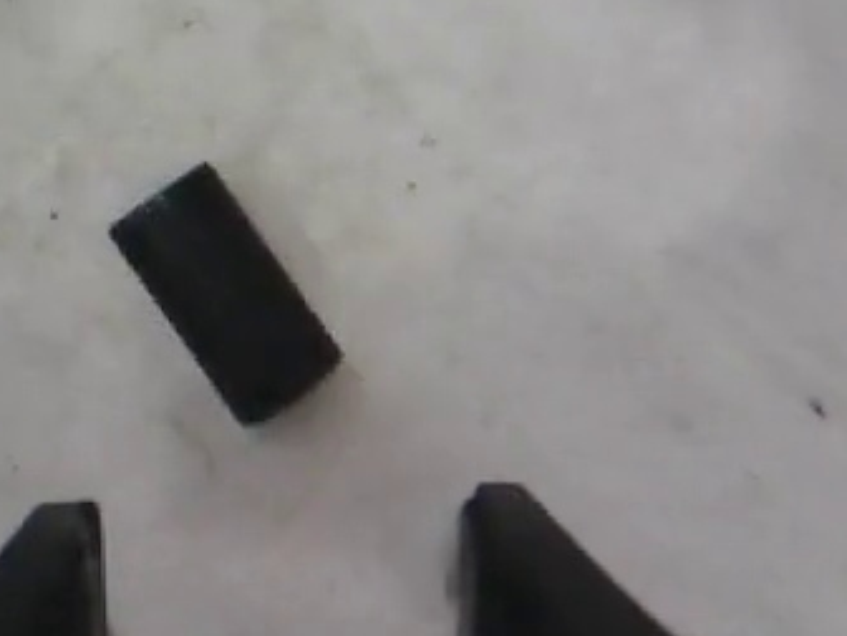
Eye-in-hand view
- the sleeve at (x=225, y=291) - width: 1.8 cm
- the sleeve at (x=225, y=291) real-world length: 3.7 cm
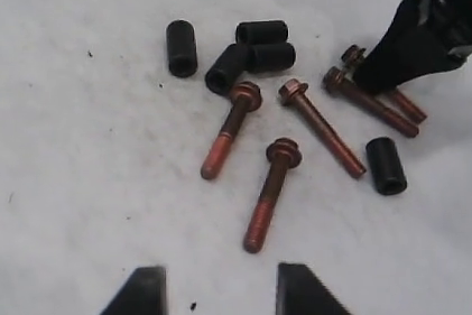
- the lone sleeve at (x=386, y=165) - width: 1.7 cm
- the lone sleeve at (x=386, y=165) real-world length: 3.4 cm
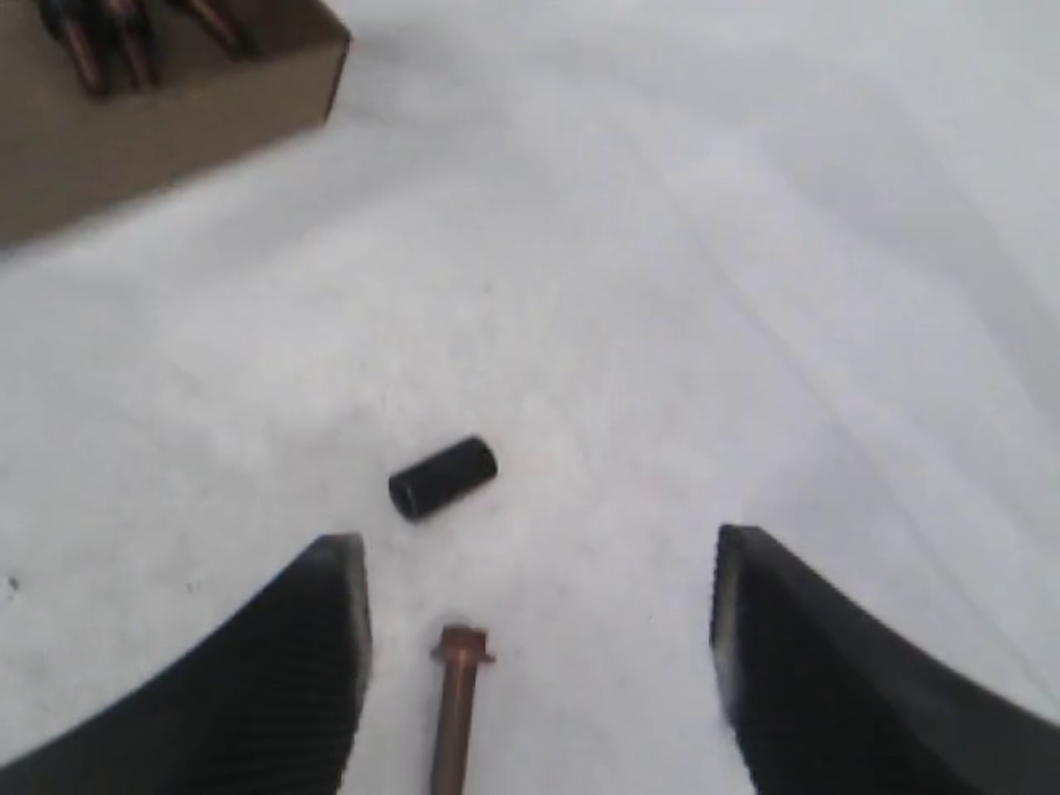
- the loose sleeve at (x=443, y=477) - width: 1.9 cm
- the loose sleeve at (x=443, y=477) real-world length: 4.3 cm
